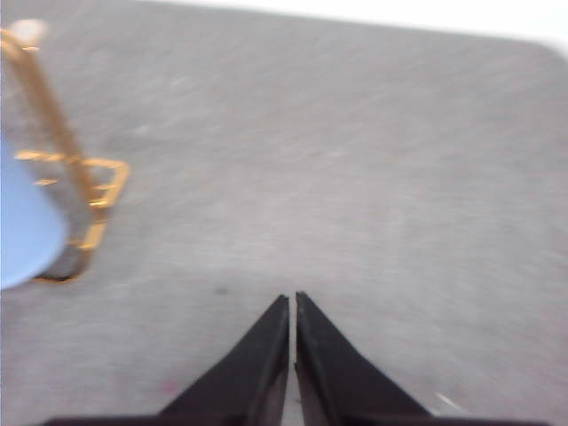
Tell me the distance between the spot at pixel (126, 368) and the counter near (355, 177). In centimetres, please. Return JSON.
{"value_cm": 26.6}

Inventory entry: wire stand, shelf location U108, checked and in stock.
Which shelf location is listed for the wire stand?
U108

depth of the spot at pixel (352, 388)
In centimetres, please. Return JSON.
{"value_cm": 7.3}

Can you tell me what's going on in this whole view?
A mostly bare, mottled grey surface fills the view, with a bright strip along the top edge. At the left, a light blue rounded object is partly cut off by the frame, next to a brownish-gold post and frame. Dark gripper jaws poke in from the bottom.

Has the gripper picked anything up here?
No, the dark jaws at the bottom don't appear to be holding anything.

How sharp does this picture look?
It's rather blurry, with soft edges throughout.

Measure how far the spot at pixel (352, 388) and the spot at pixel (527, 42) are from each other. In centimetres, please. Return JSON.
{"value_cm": 70.2}

